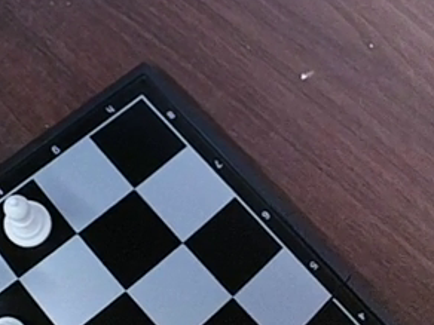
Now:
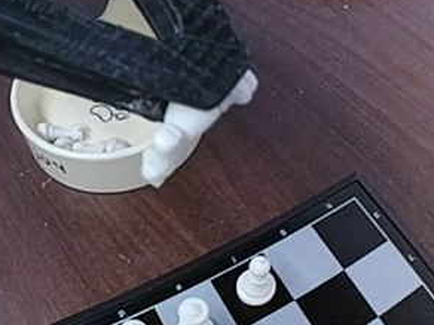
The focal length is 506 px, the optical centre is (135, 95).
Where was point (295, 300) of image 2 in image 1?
[77, 234]
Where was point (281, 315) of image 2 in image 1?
[63, 254]
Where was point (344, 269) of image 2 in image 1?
[134, 188]
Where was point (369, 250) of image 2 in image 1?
[164, 160]
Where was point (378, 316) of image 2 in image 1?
[182, 242]
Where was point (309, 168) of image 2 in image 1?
[89, 61]
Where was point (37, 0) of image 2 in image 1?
moved
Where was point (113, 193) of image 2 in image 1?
out of view
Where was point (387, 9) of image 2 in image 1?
out of view
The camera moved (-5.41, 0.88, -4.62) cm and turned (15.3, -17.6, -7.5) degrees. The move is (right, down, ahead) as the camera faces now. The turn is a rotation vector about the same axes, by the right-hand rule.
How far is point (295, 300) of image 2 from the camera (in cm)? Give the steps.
Same point in image 1: (77, 234)
Lens distortion: too large to triangulate
Depth by eye ≈ 22.9 cm
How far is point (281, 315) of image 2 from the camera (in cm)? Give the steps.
Same point in image 1: (63, 254)
Lens distortion: too large to triangulate
Depth by eye ≈ 22.5 cm
